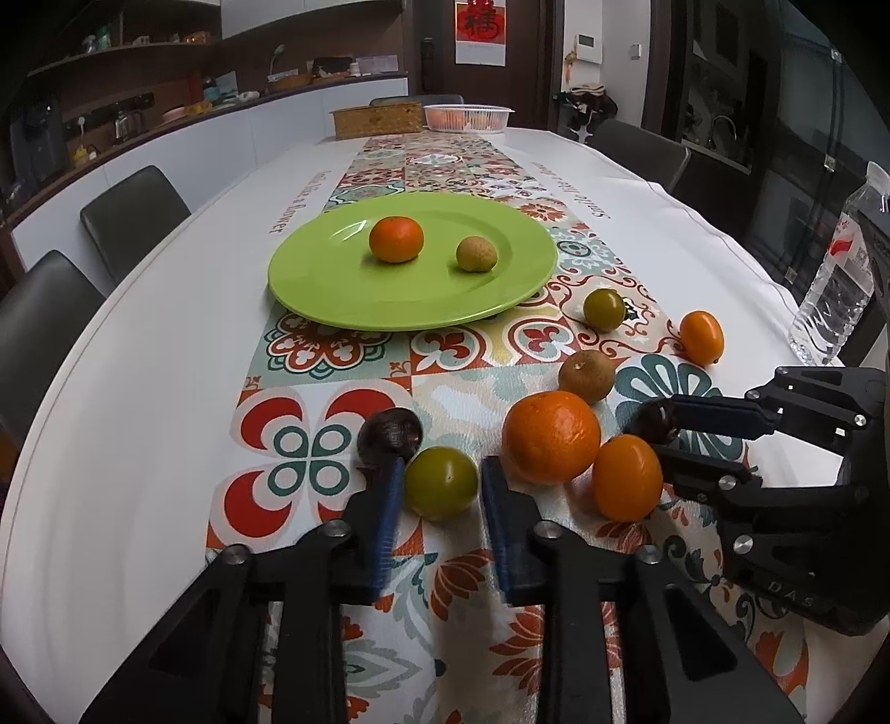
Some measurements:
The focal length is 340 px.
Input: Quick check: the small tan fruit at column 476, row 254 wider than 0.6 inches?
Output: Yes
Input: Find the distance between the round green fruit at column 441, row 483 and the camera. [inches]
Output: Roughly 4.7 inches
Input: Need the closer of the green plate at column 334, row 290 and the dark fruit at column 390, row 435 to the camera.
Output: The dark fruit
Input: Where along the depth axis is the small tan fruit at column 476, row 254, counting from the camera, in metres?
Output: Roughly 0.220 metres
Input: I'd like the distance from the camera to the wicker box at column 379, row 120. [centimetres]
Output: Roughly 75.5 centimetres
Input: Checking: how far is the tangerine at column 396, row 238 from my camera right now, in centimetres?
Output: Roughly 22.8 centimetres
